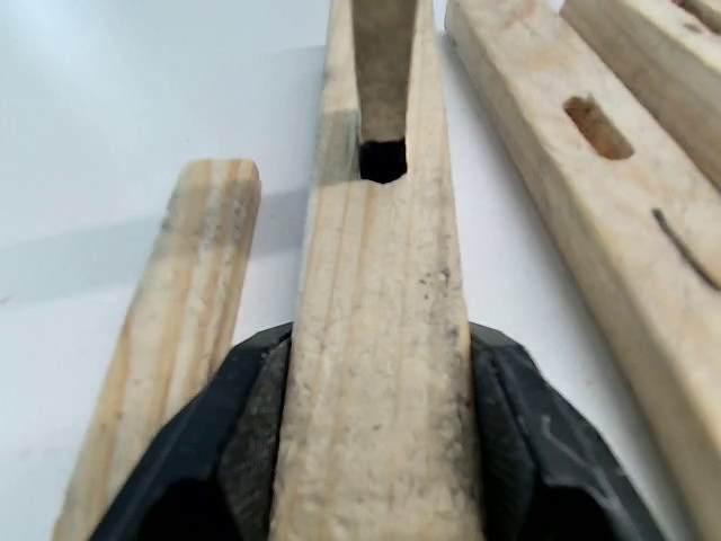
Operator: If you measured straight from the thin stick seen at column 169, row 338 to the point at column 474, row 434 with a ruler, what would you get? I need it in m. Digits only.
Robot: 0.08
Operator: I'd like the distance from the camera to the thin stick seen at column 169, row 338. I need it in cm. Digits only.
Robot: 9
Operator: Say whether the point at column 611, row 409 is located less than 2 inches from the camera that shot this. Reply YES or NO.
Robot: NO.
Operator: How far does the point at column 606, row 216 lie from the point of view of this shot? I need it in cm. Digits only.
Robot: 9
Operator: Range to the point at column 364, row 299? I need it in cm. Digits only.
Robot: 8
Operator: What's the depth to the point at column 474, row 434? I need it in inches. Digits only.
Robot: 3
